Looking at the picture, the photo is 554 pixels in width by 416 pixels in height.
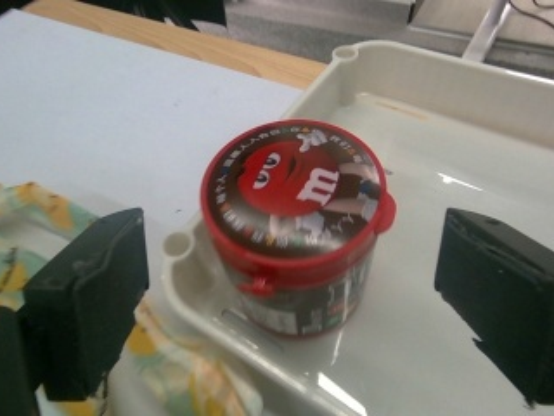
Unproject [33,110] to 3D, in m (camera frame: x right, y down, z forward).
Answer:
(-0.199, -0.080, 0.296)

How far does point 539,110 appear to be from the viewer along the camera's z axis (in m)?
0.216

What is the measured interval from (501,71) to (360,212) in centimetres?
15.3

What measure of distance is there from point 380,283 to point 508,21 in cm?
165.6

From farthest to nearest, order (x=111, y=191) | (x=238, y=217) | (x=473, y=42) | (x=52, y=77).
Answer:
1. (x=473, y=42)
2. (x=52, y=77)
3. (x=111, y=191)
4. (x=238, y=217)

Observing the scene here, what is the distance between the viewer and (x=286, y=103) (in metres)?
0.276

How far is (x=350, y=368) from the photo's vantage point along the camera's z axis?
16.6cm

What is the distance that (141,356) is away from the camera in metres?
0.153

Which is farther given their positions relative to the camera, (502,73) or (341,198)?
(502,73)

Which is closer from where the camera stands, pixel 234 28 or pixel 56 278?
pixel 56 278

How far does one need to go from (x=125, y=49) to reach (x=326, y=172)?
0.949 feet

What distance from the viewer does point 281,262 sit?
11.8 centimetres

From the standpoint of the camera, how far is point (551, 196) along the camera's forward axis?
210 millimetres

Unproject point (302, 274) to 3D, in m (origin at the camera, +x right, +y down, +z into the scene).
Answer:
(0.008, 0.021, 0.120)

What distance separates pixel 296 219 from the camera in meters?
0.125

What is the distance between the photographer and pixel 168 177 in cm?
24.2

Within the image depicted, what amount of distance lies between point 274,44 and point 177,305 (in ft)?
5.028

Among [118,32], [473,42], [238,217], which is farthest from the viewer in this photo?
[473,42]

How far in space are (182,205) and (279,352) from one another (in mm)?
106

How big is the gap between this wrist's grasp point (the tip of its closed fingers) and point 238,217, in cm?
2.2

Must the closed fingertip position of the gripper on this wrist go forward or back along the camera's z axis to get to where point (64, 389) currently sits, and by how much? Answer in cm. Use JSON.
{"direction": "back", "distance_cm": 4.7}

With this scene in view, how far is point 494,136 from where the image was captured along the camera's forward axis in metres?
0.237

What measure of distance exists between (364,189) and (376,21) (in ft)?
5.301

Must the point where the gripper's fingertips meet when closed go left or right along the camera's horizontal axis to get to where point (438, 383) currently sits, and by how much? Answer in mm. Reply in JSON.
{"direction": "right", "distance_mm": 65}

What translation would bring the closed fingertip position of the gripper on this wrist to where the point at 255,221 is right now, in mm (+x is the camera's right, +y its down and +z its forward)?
(-11, -2, 13)

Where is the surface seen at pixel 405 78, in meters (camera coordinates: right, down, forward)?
(0.083, -0.084, 0.248)

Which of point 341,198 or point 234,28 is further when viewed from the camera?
point 234,28
